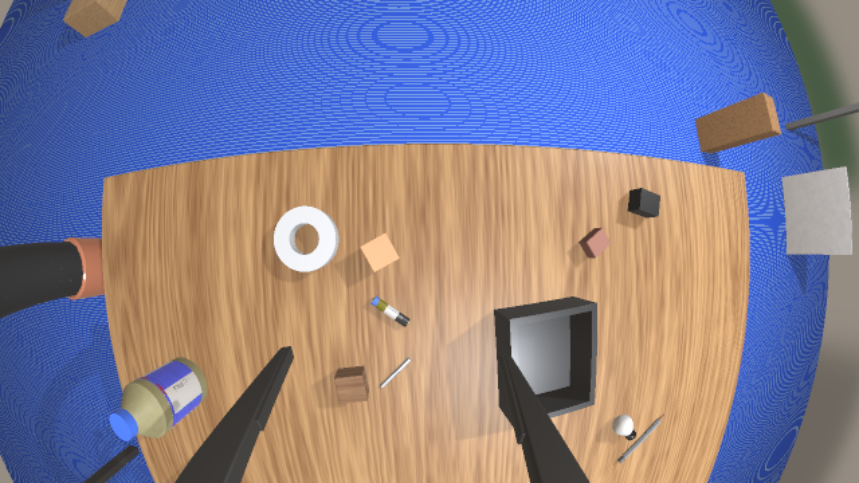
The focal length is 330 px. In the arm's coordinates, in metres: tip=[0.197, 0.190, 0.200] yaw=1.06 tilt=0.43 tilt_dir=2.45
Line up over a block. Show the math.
Block: at (380, 252)
Where the gripper would land: (392, 290)
Offset right in the image ~ -0.013 m
Offset up in the image ~ 0.040 m
Image right, in the arm's axes = (cos(yaw), sin(yaw)) = (cos(1.06), sin(1.06)) = (0.489, 0.872)
Image up, in the arm's axes = (-sin(yaw), cos(yaw)) = (-0.872, 0.489)
Move = offset right * image right + offset up * image up = -0.013 * (0.489, 0.872) + 0.040 * (-0.872, 0.489) = (-0.041, 0.008) m
New position = tip + move = (0.197, 0.190) + (-0.041, 0.008) = (0.156, 0.198) m
Distance to move = sqrt((-0.041)**2 + 0.008**2) = 0.042 m
Already lined up (within 0.02 m)? 0.042 >= 0.02, so no
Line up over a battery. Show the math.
Battery: at (389, 311)
Where the gripper would land: (392, 290)
Offset right in the image ~ -0.003 m
Offset up in the image ~ -0.022 m
Image right, in the arm's axes = (cos(yaw), sin(yaw)) = (cos(1.06), sin(1.06)) = (0.489, 0.872)
Image up, in the arm's axes = (-sin(yaw), cos(yaw)) = (-0.872, 0.489)
Move = offset right * image right + offset up * image up = -0.003 * (0.489, 0.872) + (-0.022) * (-0.872, 0.489) = (0.018, -0.013) m
New position = tip + move = (0.197, 0.190) + (0.018, -0.013) = (0.215, 0.177) m
Distance to move = sqrt(0.018**2 + (-0.013)**2) = 0.022 m
Already lined up (within 0.02 m)? 0.022 >= 0.02, so no
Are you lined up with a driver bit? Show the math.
Driver bit: at (396, 372)
Where the gripper would land: (392, 290)
Offset right in the image ~ 0.004 m
Offset up in the image ~ -0.092 m
Image right, in the arm's axes = (cos(yaw), sin(yaw)) = (cos(1.06), sin(1.06)) = (0.489, 0.872)
Image up, in the arm's axes = (-sin(yaw), cos(yaw)) = (-0.872, 0.489)
Move = offset right * image right + offset up * image up = 0.004 * (0.489, 0.872) + (-0.092) * (-0.872, 0.489) = (0.082, -0.042) m
New position = tip + move = (0.197, 0.190) + (0.082, -0.042) = (0.279, 0.148) m
Distance to move = sqrt(0.082**2 + (-0.042)**2) = 0.092 m
Lined up (within 0.02 m)? 0.092 >= 0.02, so no
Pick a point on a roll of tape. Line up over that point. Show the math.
Roll of tape: at (289, 235)
Where the gripper would land: (392, 290)
Offset right in the image ~ -0.108 m
Offset up in the image ~ 0.054 m
Image right, in the arm's axes = (cos(yaw), sin(yaw)) = (cos(1.06), sin(1.06)) = (0.489, 0.872)
Image up, in the arm's axes = (-sin(yaw), cos(yaw)) = (-0.872, 0.489)
Move = offset right * image right + offset up * image up = -0.108 * (0.489, 0.872) + 0.054 * (-0.872, 0.489) = (-0.100, -0.068) m
New position = tip + move = (0.197, 0.190) + (-0.100, -0.068) = (0.097, 0.122) m
Distance to move = sqrt((-0.100)**2 + (-0.068)**2) = 0.121 m
Already lined up (within 0.02 m)? 0.121 >= 0.02, so no
